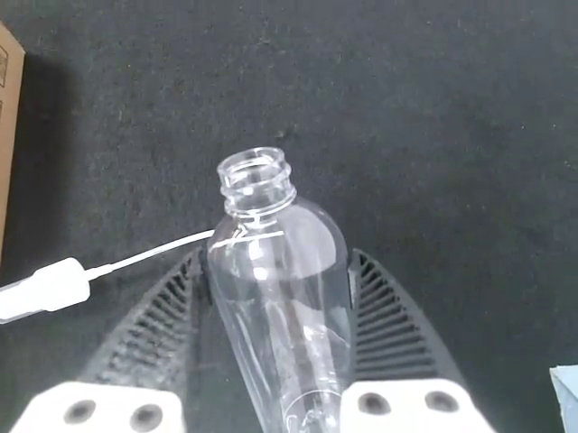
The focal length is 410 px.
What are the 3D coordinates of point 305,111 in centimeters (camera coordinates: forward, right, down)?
(24.7, 1.3, -6.1)

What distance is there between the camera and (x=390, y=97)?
0.249 meters

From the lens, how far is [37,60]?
0.256 m

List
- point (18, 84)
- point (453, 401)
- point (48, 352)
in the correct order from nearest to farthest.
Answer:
point (453, 401)
point (48, 352)
point (18, 84)

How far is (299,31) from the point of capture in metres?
0.264

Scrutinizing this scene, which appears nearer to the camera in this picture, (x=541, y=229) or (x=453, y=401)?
(x=453, y=401)

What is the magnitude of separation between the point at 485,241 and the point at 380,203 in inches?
2.34

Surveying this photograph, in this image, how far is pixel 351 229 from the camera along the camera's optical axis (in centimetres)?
22.6

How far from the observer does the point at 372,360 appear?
91 mm

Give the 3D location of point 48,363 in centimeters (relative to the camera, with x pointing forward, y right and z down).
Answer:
(20.5, -11.7, 7.5)

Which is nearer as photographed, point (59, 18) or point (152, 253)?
point (152, 253)

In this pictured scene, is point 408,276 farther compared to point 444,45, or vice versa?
point 444,45

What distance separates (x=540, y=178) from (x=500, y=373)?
0.111m

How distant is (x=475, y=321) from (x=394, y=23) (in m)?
0.187

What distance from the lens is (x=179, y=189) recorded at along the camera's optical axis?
9.14 inches

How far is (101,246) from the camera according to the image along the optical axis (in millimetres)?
222

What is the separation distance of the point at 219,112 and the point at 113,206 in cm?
8.2

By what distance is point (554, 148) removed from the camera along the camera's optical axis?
239 mm

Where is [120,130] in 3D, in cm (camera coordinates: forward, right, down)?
(24.2, -9.6, -4.9)

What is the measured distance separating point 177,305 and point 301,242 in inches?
1.54

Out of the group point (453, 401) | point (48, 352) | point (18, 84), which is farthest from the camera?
point (18, 84)

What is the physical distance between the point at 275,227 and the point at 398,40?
0.196 m

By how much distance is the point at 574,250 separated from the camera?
22.3 cm
